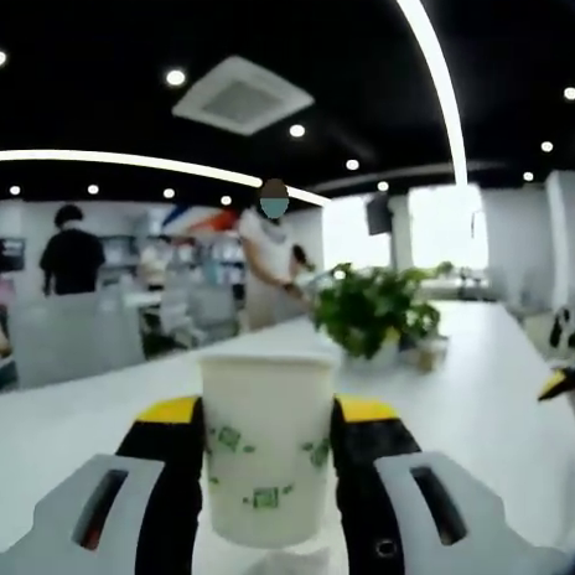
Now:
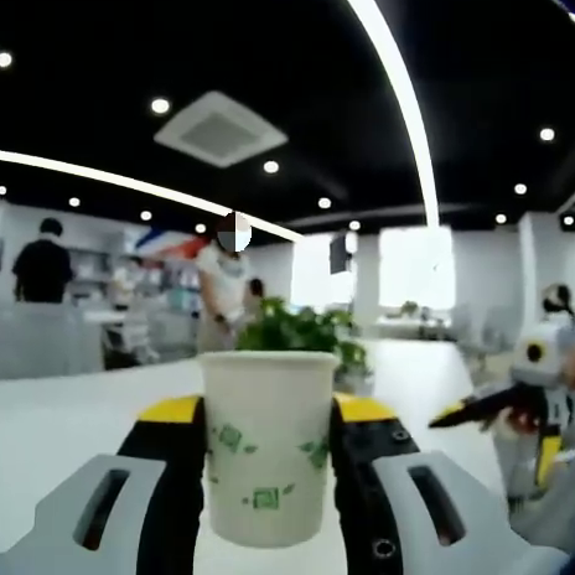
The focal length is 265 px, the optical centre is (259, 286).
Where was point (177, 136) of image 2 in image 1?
[197, 107]
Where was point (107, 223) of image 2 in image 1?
[129, 206]
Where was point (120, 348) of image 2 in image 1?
[159, 331]
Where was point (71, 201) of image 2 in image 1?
[89, 189]
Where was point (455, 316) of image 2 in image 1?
[491, 276]
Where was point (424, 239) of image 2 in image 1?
[453, 198]
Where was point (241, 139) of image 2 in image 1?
[264, 104]
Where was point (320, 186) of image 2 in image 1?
[347, 148]
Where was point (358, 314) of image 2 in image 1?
hidden
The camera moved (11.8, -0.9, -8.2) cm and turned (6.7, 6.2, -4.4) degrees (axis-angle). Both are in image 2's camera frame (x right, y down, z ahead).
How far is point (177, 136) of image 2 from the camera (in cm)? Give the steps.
Same point in image 1: (197, 107)
Lens distortion: too large to triangulate
Depth ≈ 211.9 cm
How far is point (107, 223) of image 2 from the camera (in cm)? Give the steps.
Same point in image 1: (129, 206)
Lens distortion: too large to triangulate
Depth ≈ 457.1 cm
